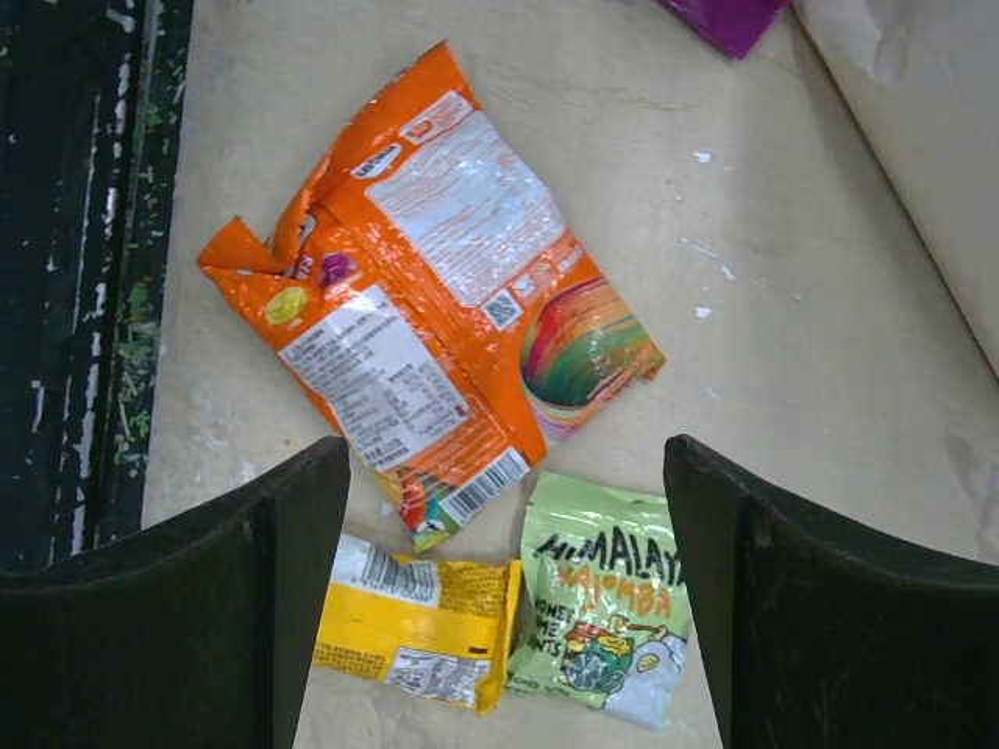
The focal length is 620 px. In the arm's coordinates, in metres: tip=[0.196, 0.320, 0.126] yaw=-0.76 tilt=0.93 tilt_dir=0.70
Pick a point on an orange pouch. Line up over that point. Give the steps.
Orange pouch: at (425, 289)
Going straight down, the gripper lands at: (475, 431)
Error right in the picture ≈ -0.018 m
Error up in the picture ≈ 0.051 m
Picture right, in the arm's axes = (cos(yaw), sin(yaw)) = (cos(-0.76), sin(-0.76)) = (0.725, -0.689)
Picture up, in the arm's axes = (-sin(yaw), cos(yaw)) = (0.689, 0.725)
Move = error right × picture right + error up × picture up = -0.018 × (0.725, -0.689) + 0.051 × (0.689, 0.725) = (0.022, 0.049) m
Target = tip + move = (0.196, 0.320) + (0.022, 0.049) = (0.218, 0.369) m
Length of the move = √(0.022² + 0.049²) = 0.054 m
Lined up already (within 0.02 m)? 0.054 ≥ 0.02, so no
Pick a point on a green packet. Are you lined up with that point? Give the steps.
Green packet: at (604, 635)
Going straight down, the gripper lands at: (475, 431)
Error right in the picture ≈ 0.056 m
Error up in the picture ≈ -0.088 m
Picture right, in the arm's axes = (cos(yaw), sin(yaw)) = (cos(-0.76), sin(-0.76)) = (0.725, -0.689)
Picture up, in the arm's axes = (-sin(yaw), cos(yaw)) = (0.689, 0.725)
Move = error right × picture right + error up × picture up = 0.056 × (0.725, -0.689) + (-0.088) × (0.689, 0.725) = (-0.020, -0.102) m
Target = tip + move = (0.196, 0.320) + (-0.020, -0.102) = (0.176, 0.218) m
Length of the move = √((-0.020)² + (-0.102)²) = 0.104 m
Lined up (within 0.02 m)? 0.104 ≥ 0.02, so no
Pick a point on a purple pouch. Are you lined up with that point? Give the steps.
Purple pouch: at (729, 24)
Going straight down, the gripper lands at: (475, 431)
Error right in the picture ≈ 0.115 m
Error up in the picture ≈ 0.178 m
Picture right, in the arm's axes = (cos(yaw), sin(yaw)) = (cos(-0.76), sin(-0.76)) = (0.725, -0.689)
Picture up, in the arm's axes = (-sin(yaw), cos(yaw)) = (0.689, 0.725)
Move = error right × picture right + error up × picture up = 0.115 × (0.725, -0.689) + 0.178 × (0.689, 0.725) = (0.206, 0.050) m
Target = tip + move = (0.196, 0.320) + (0.206, 0.050) = (0.402, 0.370) m
Length of the move = √(0.206² + 0.050²) = 0.212 m
Lined up (within 0.02 m)? 0.212 ≥ 0.02, so no
